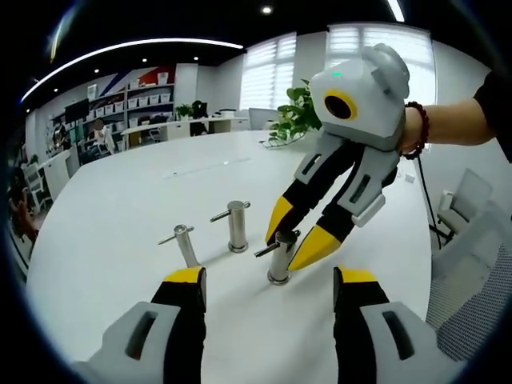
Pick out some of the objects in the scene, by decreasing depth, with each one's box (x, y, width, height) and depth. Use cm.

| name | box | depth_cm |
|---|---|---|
| white storage bin | [158, 72, 11, 13] | 342.5 |
| white storage bin | [129, 118, 9, 10] | 339.0 |
| white storage bin | [138, 96, 11, 10] | 334.7 |
| white window blind | [240, 34, 56, 76] | 315.9 |
| green potted plant | [176, 104, 17, 16] | 280.2 |
| white desk | [121, 117, 128, 33] | 238.6 |
| green potted plant | [269, 79, 53, 66] | 73.1 |

